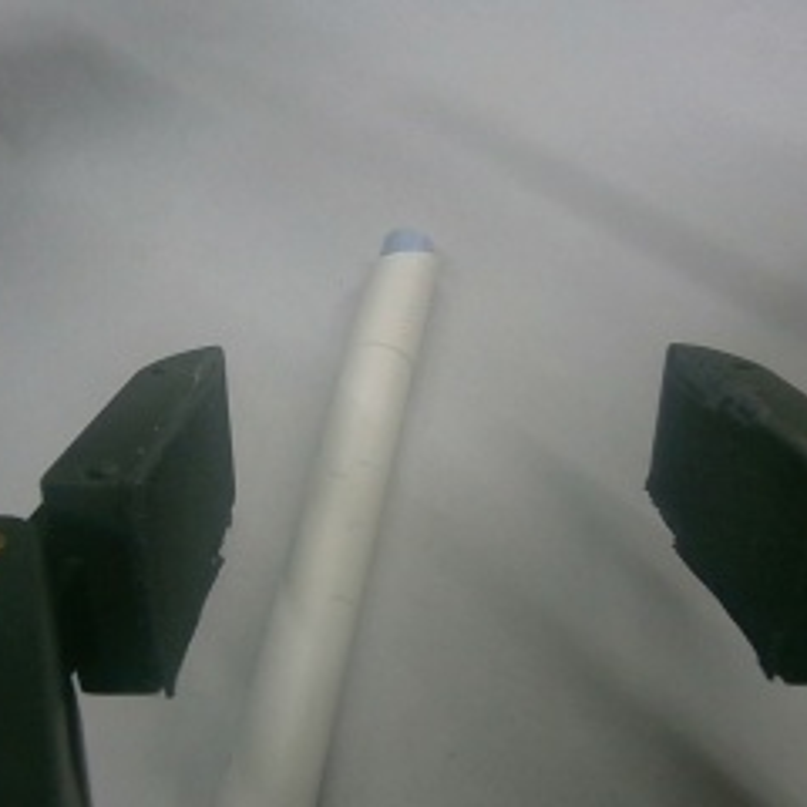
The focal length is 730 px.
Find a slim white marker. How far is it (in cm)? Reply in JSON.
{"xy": [277, 764], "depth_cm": 9.3}
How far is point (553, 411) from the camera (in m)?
0.13
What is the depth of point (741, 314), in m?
0.14
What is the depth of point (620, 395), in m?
0.13
